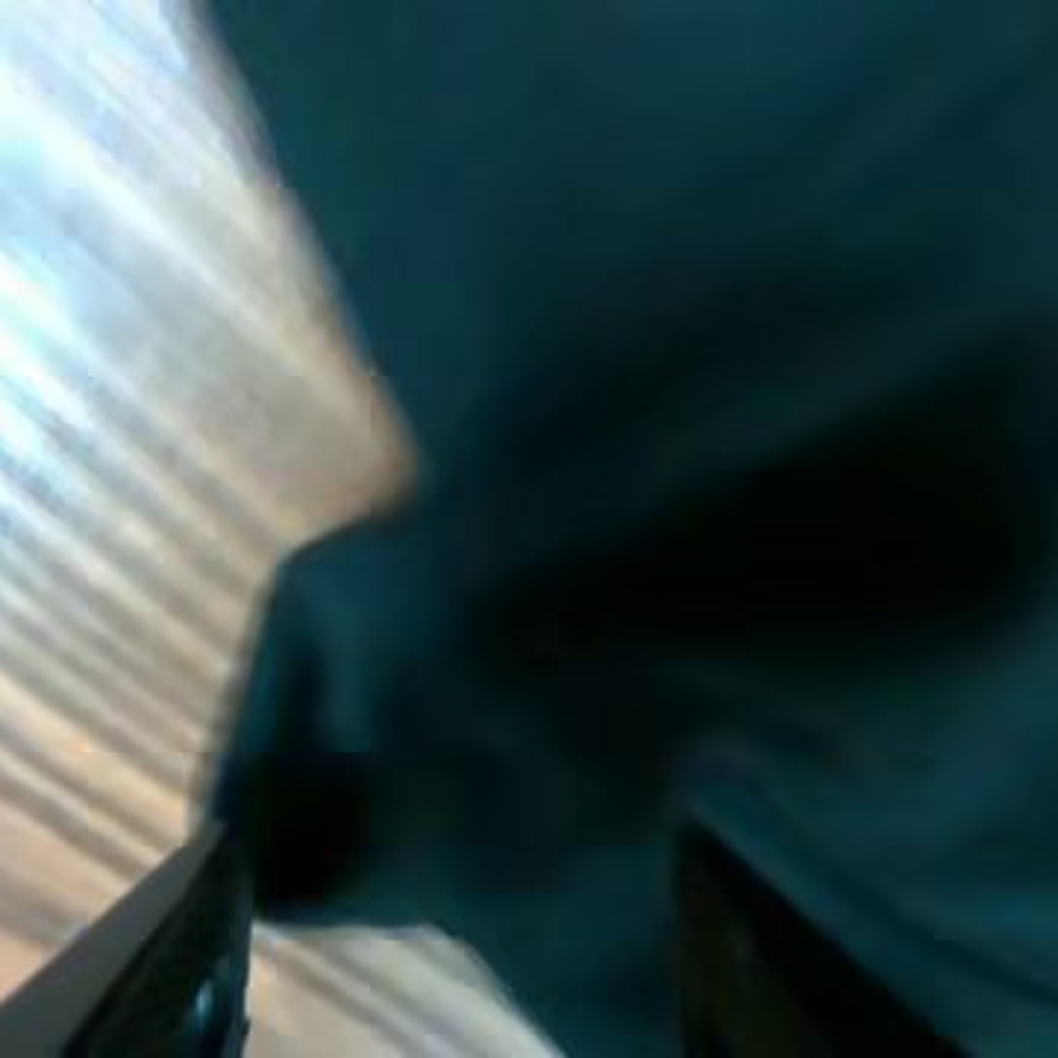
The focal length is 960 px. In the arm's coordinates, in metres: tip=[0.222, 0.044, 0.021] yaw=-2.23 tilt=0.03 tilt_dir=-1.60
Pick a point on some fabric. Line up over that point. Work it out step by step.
Fabric: pixel (871, 295)
Spot straight below the gripper: (453, 664)
Error right in the picture ≈ 0.048 m
Error up in the picture ≈ 0.050 m
Picture right, in the arm's axes = (cos(yaw), sin(yaw)) = (cos(-2.23), sin(-2.23)) = (-0.612, -0.790)
Picture up, in the arm's axes = (-sin(yaw), cos(yaw)) = (0.790, -0.612)
Move = error right × picture right + error up × picture up = 0.048 × (-0.612, -0.790) + 0.050 × (0.790, -0.612) = (0.010, -0.069) m
Target = tip + move = (0.222, 0.044) + (0.010, -0.069) = (0.232, -0.025) m
Distance to move = √(0.010² + (-0.069)²) = 0.070 m
Lined up before moving (within 0.02 m)? 0.070 ≥ 0.02, so no
